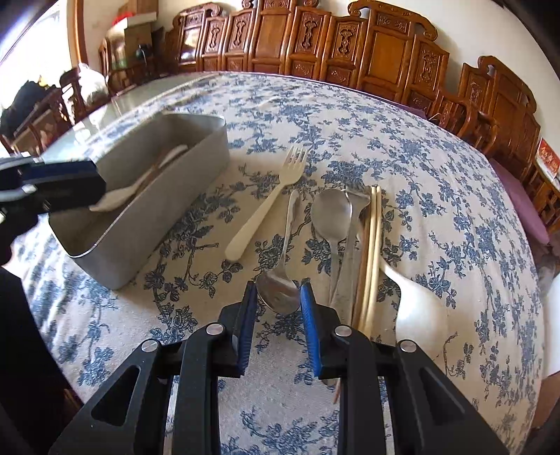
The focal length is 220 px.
Q1. What depth would a depth sensor at the camera report for the surface at [145, 81]? Reply in plain English.
A1. Somewhere near 44.2 inches.

Q2. What depth would a depth sensor at the camera report for the surface at [158, 196]? Reply in plain English.
A2. Somewhere near 6.0 inches.

Q3. What depth would a depth sensor at the camera report for the surface at [391, 366]? Reply in plain English.
A3. Somewhere near 2.5 inches.

Q4. What depth would a depth sensor at the camera report for the surface at [241, 56]? Reply in plain English.
A4. Somewhere near 41.3 inches.

Q5. What depth would a depth sensor at the camera report for the surface at [182, 274]? Reply in plain English.
A5. Somewhere near 6.2 inches.

Q6. What depth would a depth sensor at the camera report for the surface at [190, 349]? Reply in plain English.
A6. Somewhere near 2.6 inches.

